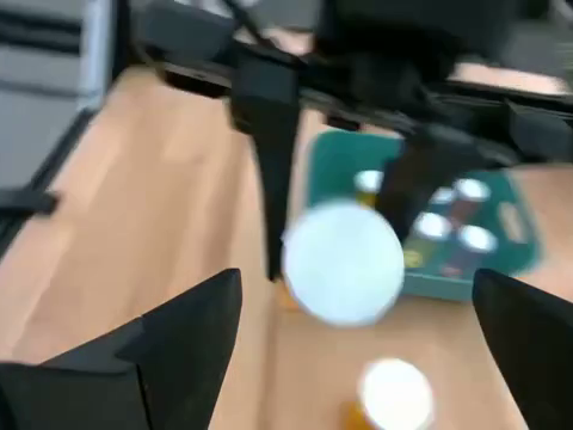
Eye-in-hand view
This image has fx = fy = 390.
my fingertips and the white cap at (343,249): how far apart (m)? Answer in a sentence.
The distance separating the white cap at (343,249) from the fingertips is 0.034 m.
